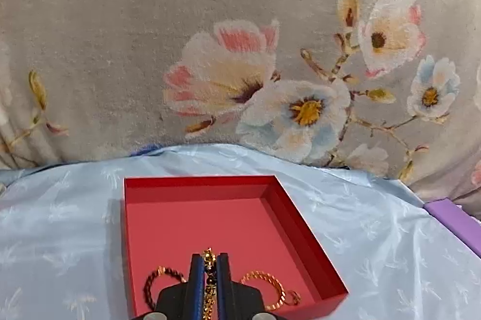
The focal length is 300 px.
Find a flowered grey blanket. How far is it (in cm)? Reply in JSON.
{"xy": [380, 21], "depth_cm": 40.6}
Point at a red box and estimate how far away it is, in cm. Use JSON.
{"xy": [248, 218], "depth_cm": 46.7}
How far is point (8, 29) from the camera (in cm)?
35.2
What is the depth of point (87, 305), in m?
0.30
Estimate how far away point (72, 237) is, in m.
0.39
